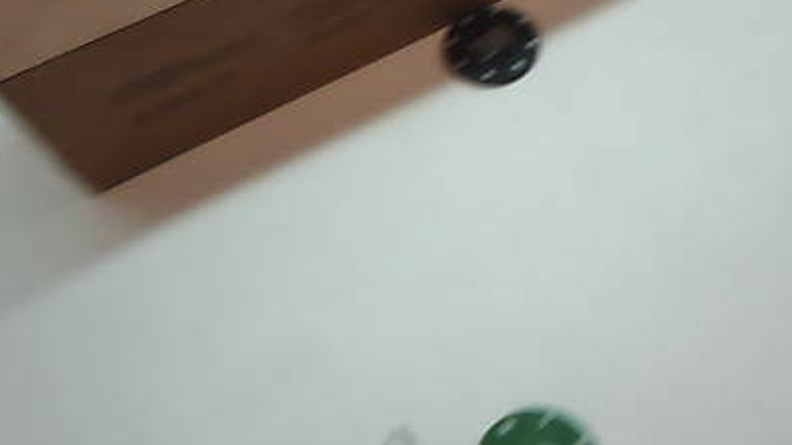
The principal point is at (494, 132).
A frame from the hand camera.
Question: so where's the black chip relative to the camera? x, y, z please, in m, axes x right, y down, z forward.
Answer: [-0.001, -0.036, 0.356]

